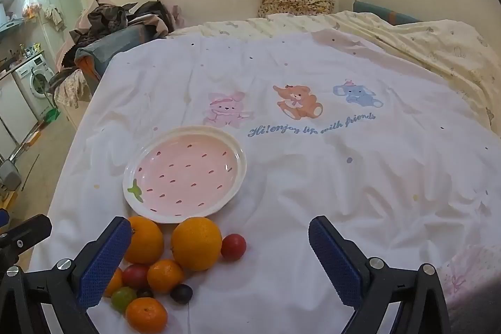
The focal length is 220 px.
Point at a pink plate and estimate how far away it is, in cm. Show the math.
Location: (185, 173)
Edges: (123, 188), (246, 159)
Size in pixels = √((246 - 123)² + (188 - 159)²) = 126 px
Actual size ≈ 19.7 cm
Depth = focal length · actual size / size in pixels = 220 · 19.7 / 126 = 34.4 cm
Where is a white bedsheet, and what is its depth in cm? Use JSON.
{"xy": [316, 176], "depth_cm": 29.2}
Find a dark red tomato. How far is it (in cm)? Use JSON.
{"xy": [136, 276], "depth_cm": 20.9}
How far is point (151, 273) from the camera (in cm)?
20.3
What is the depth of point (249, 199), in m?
0.295
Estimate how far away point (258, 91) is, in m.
0.494
